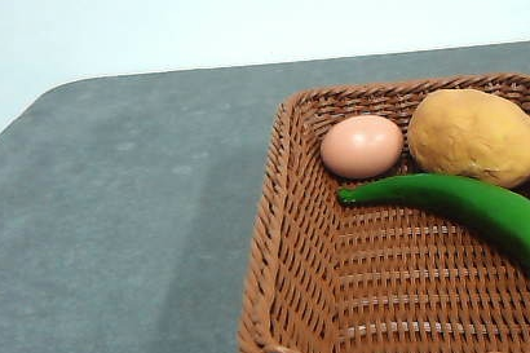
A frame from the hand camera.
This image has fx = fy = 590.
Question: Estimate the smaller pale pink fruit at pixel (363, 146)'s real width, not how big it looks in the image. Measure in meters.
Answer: Around 0.056 m across.

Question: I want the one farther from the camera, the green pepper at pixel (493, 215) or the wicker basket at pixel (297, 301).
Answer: I'd go with the green pepper.

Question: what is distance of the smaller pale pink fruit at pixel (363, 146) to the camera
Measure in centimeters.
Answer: That's 39.7 cm.

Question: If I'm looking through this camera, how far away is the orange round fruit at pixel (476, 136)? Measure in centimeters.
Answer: I'd say 35.9 cm.

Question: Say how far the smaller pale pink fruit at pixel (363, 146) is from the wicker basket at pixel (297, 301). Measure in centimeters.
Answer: 16.4 cm

